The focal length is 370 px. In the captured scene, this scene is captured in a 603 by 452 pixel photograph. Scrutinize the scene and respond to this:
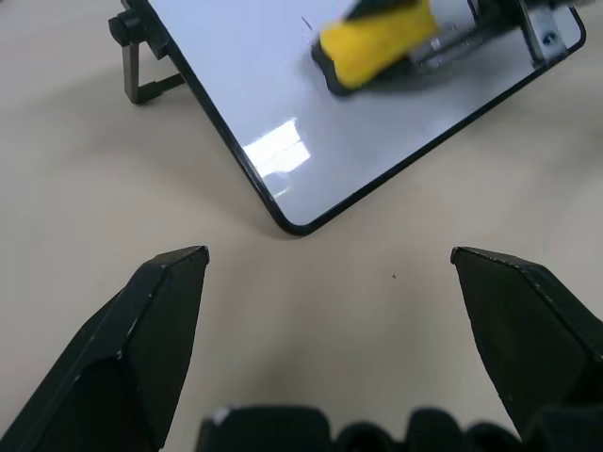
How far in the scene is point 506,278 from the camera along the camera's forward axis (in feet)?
0.257

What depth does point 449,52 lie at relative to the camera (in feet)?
0.621

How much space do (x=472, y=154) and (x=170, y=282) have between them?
0.648 ft

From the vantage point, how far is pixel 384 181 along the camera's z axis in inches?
8.02

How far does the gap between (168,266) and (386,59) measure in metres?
0.163

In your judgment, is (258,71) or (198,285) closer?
(198,285)

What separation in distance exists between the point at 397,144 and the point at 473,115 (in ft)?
0.201

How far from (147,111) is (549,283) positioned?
23.7cm

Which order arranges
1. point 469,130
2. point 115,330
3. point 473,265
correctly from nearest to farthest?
1. point 115,330
2. point 473,265
3. point 469,130

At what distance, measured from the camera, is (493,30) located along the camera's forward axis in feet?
0.603

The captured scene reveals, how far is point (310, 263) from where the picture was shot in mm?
174

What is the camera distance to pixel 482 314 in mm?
88

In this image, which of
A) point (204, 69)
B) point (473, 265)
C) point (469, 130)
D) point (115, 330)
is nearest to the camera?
point (115, 330)

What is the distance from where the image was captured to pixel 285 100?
7.47 inches

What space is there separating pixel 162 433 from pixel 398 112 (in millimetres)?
192

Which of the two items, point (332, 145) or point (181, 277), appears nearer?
point (181, 277)

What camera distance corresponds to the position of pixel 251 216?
0.190 m

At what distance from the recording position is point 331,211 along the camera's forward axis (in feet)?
0.622

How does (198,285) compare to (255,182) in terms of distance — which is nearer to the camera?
(198,285)

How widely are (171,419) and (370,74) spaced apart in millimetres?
178

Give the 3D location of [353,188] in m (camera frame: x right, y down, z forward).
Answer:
(0.027, -0.021, 0.196)

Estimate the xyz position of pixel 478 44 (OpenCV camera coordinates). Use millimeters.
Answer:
(90, -94, 189)

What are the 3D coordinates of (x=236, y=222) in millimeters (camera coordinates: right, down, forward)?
(-33, -3, 188)
